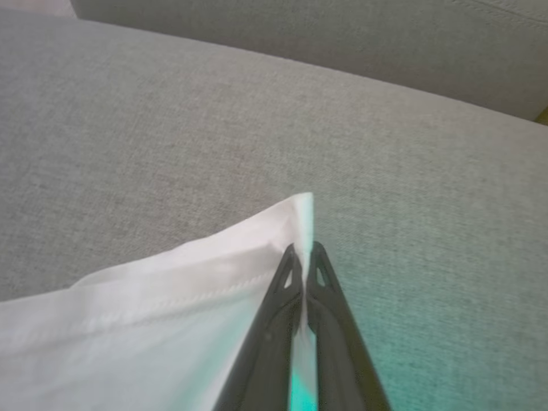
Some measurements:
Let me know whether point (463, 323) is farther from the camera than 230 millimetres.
no
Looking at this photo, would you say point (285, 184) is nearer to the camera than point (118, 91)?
yes
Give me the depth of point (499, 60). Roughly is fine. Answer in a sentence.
It's 261 millimetres away.
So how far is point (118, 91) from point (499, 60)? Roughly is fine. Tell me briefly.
About 328 millimetres apart.
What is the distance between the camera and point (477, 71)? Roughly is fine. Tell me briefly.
Estimated at 271 millimetres.
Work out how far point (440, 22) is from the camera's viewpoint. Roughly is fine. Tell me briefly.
Around 254 millimetres.
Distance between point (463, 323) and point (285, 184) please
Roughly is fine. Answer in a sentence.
It's about 94 millimetres.
